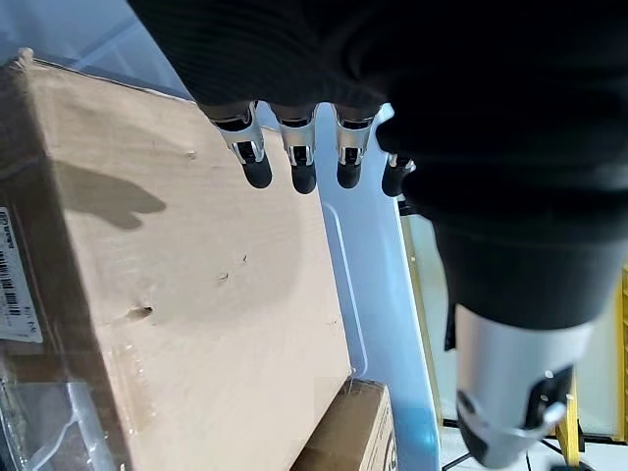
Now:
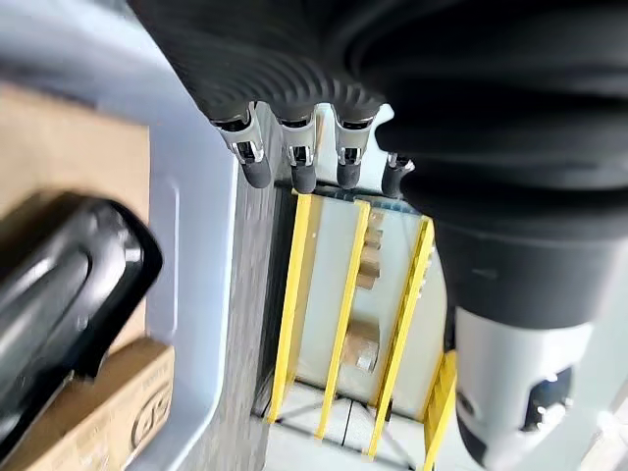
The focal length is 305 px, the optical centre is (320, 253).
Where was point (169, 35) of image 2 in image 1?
on the gripper
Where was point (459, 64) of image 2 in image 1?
on the gripper
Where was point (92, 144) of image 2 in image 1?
hidden
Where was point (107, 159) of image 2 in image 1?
hidden
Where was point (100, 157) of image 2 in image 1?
hidden
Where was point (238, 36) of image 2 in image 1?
on the gripper
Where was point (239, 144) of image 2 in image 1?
on the gripper
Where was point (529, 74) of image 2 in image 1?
on the gripper
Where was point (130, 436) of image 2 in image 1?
out of view
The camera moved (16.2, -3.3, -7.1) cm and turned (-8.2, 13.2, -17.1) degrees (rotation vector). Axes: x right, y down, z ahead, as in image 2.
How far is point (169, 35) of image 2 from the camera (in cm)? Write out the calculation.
In image 1: it moves with the camera, so can't triangulate
Depth by eye: about 7.1 cm
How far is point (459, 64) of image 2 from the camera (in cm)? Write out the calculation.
In image 1: it moves with the camera, so can't triangulate
Depth by eye: about 4.6 cm
